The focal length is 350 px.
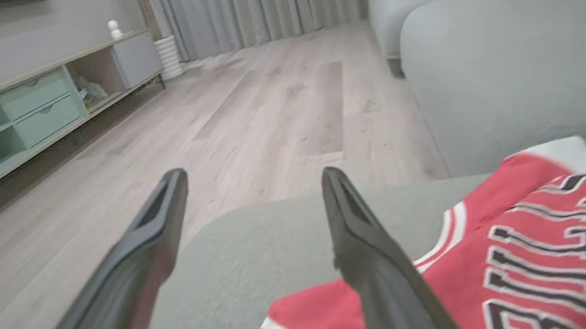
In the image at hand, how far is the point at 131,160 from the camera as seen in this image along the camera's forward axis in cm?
161.5

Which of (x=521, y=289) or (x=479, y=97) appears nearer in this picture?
(x=521, y=289)

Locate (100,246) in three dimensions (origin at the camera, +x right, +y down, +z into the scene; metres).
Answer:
(-0.612, 0.264, 1.060)

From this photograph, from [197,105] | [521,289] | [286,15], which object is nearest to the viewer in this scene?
[521,289]

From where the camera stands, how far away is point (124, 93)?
229.0 cm

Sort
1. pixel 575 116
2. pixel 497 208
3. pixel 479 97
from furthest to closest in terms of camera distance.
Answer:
1. pixel 479 97
2. pixel 575 116
3. pixel 497 208

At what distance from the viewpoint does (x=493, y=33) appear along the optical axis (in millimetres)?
810

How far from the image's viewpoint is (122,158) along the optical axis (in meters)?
1.657

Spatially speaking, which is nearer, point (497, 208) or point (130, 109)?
point (497, 208)

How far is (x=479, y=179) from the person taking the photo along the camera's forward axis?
377 millimetres

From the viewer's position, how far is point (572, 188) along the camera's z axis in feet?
0.869

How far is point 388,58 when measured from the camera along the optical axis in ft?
5.743

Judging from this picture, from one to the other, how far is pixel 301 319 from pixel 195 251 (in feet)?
0.653

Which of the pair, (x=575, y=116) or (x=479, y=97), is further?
(x=479, y=97)

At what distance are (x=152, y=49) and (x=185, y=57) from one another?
1132 mm

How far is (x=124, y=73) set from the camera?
228.5 centimetres

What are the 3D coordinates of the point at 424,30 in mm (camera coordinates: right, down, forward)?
(412, -423, 1126)

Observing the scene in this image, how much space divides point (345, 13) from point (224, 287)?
3460 mm

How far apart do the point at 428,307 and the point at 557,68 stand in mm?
674

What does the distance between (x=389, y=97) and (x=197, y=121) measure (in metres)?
0.991

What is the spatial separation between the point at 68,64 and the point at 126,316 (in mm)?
2693

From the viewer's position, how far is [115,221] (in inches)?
46.11

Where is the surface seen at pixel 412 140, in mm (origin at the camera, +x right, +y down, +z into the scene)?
(392, -79, 1201)
